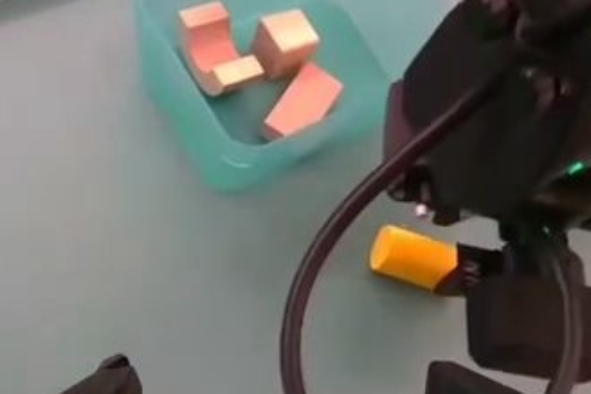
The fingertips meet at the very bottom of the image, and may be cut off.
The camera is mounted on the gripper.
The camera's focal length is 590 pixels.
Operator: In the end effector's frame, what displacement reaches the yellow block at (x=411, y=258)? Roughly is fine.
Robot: Right by 4 inches, down by 2 inches, forward by 9 inches.
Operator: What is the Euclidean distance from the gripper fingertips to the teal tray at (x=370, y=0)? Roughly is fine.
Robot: Roughly 15 inches.
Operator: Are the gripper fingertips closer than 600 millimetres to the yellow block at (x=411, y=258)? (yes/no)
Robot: Yes.
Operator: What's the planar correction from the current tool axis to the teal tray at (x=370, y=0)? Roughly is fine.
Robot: Right by 3 inches, up by 4 inches.
